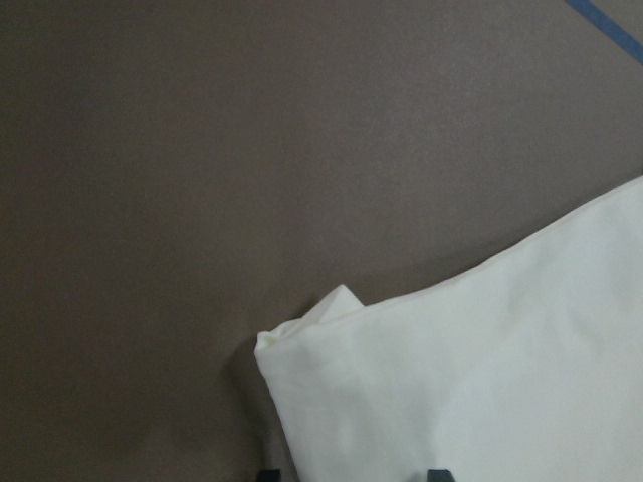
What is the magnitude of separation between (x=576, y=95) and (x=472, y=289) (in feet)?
0.361

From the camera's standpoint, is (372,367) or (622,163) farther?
(622,163)

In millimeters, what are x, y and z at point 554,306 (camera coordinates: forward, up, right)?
(199, -27, 99)

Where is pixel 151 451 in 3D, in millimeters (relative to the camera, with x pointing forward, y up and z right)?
(148, -66, -54)

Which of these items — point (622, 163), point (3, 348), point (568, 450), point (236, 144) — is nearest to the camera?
point (3, 348)

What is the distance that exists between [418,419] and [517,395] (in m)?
0.050

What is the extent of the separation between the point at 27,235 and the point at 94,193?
2.3 centimetres

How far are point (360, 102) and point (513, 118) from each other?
7.3cm

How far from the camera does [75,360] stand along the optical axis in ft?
0.466

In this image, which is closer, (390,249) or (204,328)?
(204,328)

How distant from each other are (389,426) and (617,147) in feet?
0.567

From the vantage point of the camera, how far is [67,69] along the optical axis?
14.9cm

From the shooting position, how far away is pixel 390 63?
7.39 inches

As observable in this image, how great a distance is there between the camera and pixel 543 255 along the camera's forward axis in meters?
0.201

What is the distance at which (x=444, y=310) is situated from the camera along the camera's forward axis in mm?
180

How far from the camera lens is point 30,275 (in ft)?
0.460

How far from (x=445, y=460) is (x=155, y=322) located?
0.373 ft

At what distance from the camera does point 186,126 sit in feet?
0.522

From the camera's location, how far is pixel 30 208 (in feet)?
0.465

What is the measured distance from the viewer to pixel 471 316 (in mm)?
185

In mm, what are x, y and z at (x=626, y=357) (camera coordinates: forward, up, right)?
(211, -52, 138)

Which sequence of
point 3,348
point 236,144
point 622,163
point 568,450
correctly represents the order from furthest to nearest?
point 622,163 > point 568,450 > point 236,144 > point 3,348

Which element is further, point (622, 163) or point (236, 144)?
point (622, 163)
